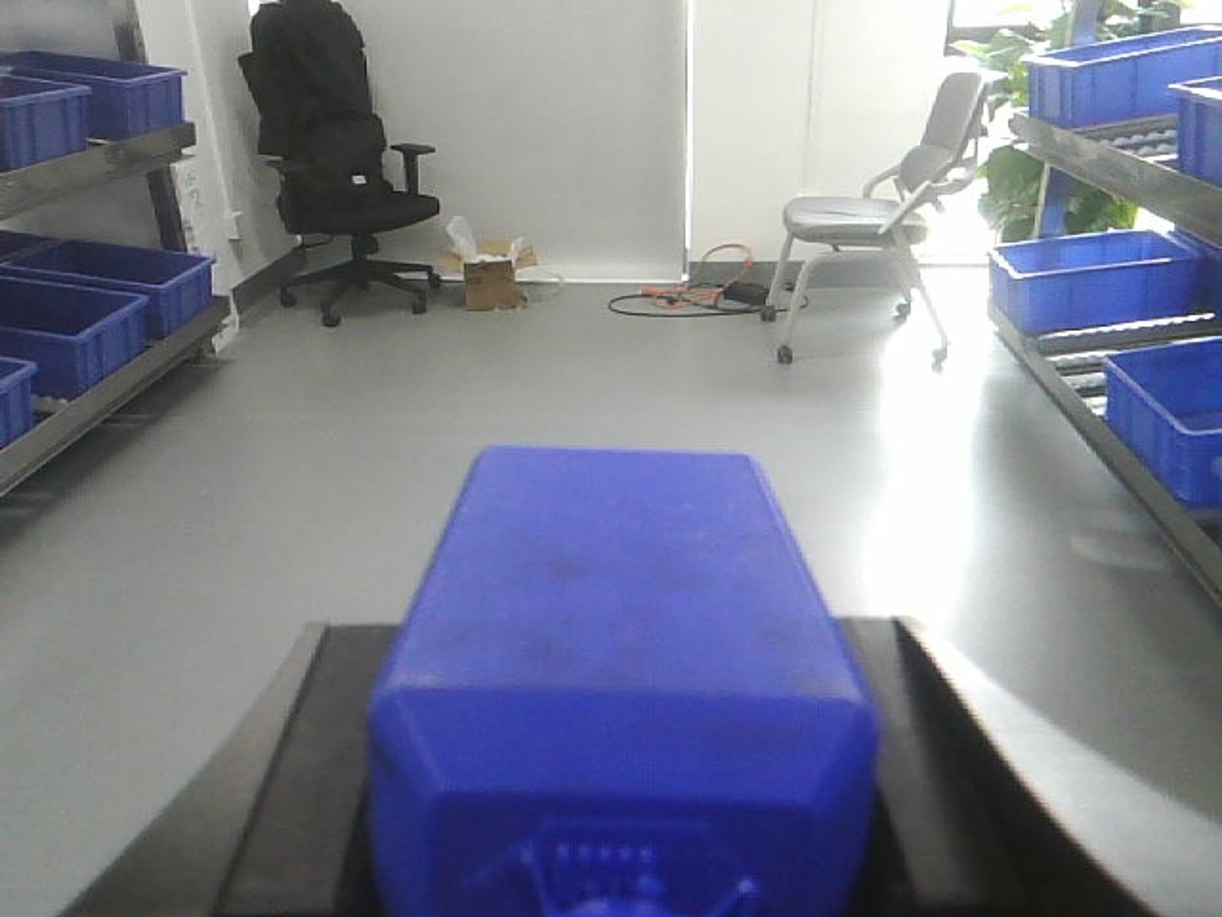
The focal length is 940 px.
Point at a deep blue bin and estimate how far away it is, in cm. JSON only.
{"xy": [625, 721], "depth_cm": 7.3}
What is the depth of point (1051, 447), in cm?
234.3
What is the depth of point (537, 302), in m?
3.62
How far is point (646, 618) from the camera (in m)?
0.09
